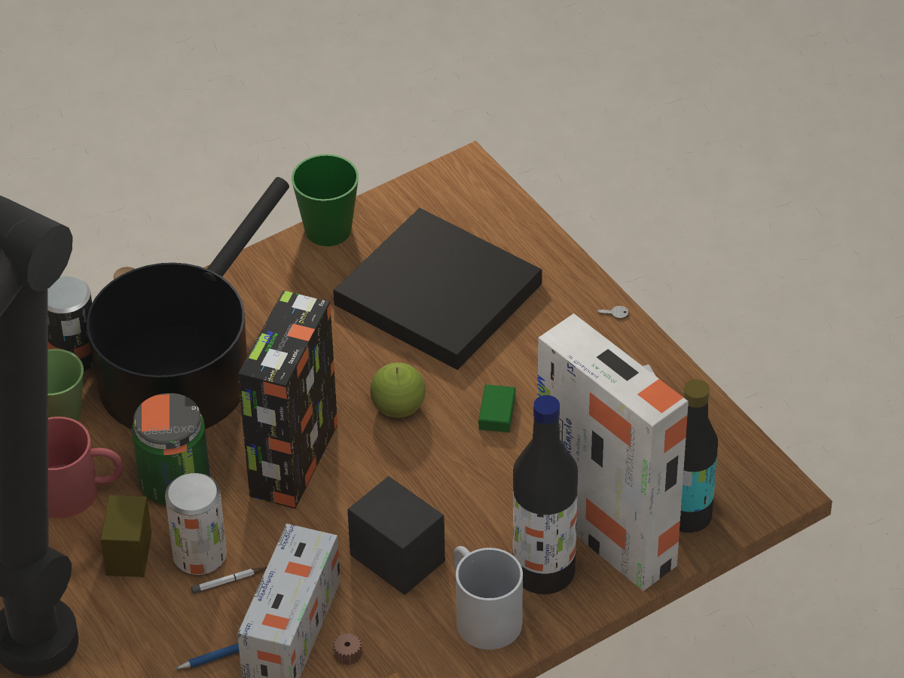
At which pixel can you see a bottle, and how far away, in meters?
(545,505), 3.462 meters

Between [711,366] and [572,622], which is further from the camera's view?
[711,366]

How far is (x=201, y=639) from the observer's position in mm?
3544

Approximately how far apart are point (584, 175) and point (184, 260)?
74.1 centimetres

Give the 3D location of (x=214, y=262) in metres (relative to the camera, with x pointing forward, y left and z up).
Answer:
(3.813, 0.306, 0.098)

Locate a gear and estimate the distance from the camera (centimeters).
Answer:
(347, 648), 350.8 centimeters

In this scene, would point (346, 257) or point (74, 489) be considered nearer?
point (74, 489)

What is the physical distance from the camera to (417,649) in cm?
353.0

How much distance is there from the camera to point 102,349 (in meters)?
3.827

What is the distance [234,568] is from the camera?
3618mm

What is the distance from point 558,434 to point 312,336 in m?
0.347

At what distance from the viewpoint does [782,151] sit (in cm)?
540.9

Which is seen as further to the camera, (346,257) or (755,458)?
(346,257)

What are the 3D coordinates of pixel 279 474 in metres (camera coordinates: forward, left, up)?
(3.641, 0.212, -0.166)

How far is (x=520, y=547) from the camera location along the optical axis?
354.0cm

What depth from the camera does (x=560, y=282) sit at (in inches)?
155.22

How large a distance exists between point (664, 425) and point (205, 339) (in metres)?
0.755

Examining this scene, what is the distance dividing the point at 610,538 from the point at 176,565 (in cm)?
52.9

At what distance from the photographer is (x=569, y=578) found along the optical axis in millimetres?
3585
